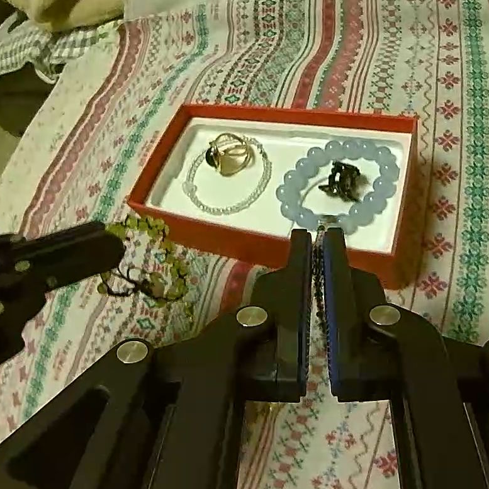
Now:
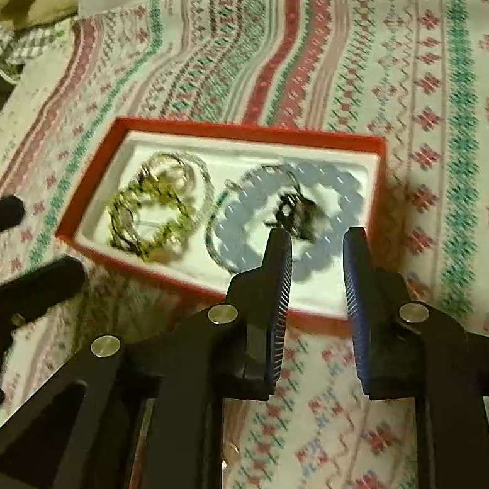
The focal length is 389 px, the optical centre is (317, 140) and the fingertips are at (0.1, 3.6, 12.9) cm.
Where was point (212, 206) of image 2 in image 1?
[271, 177]
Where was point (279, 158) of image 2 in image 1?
[327, 136]
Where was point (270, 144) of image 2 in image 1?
[318, 126]
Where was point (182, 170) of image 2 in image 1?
[242, 148]
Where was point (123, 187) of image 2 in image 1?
[188, 163]
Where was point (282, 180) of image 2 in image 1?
[331, 154]
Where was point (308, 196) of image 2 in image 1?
[354, 165]
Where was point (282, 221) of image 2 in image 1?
[334, 186]
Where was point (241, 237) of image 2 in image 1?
[298, 199]
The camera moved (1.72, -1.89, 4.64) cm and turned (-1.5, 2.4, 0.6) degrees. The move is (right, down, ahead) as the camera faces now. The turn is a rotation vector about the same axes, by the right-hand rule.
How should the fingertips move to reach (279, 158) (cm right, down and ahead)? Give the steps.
Same point in image 1: (327, 136)
Lens distortion: small
Corrected for the turn = (327, 136) rotated by (1.5, -2.4, -0.6) degrees = (311, 126)
Disparity in x = 311 - 279 = 32 px
Pixels from centre = 311 - 317 = -6 px
Depth = (focal length * move right - pixels from centre * move ahead) / disparity = (389 * 1.72 - (-6) * 4.64) / 32 = (669.08 - (-27.84)) / 32 = 696.92 / 32 = 21.8 cm
Right of the camera = (x - centre x) * depth / focal length = (279 - 317) * 21.8 / 389 = -2.1 cm
Down from the camera = (y - centre y) * depth / focal length = (158 - 140) * 21.8 / 389 = 1.0 cm
Offset = (right, down, depth) - fingertips = (-2.1, 1.0, 21.8) - (0.1, 3.6, 12.9) = (-2.2, -2.6, 8.9) cm
If I closed now, would that point be between the fingertips? no
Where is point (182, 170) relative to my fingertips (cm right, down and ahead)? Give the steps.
Same point in image 1: (242, 148)
Lens distortion: too large to triangulate
Depth by eye ≈ 22.3 cm
Right of the camera ≈ -8.2 cm
Down from the camera ≈ 1.8 cm
Offset = (right, down, depth) - fingertips = (-8.2, 1.8, 22.3) - (0.1, 3.6, 12.9) = (-8.3, -1.8, 9.4) cm
If I closed now, would that point be between the fingertips? no
